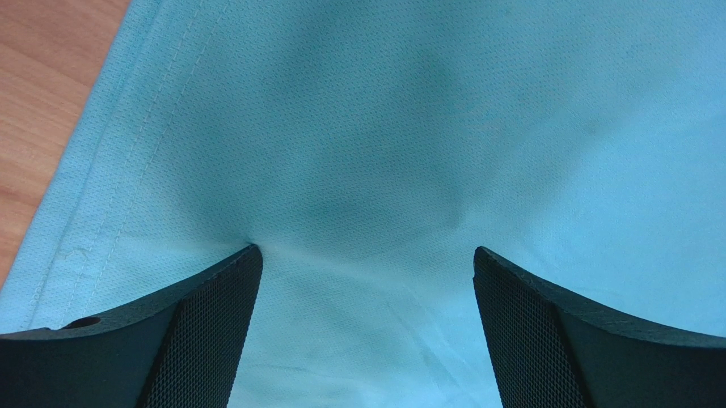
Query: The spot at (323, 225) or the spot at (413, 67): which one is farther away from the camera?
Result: The spot at (323, 225).
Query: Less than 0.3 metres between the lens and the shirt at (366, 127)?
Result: Yes.
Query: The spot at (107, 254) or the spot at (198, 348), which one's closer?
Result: The spot at (198, 348).
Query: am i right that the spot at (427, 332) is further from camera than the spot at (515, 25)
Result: Yes.
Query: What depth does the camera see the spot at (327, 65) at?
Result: 0.121 metres.
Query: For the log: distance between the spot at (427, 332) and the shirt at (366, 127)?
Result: 0.122 metres.
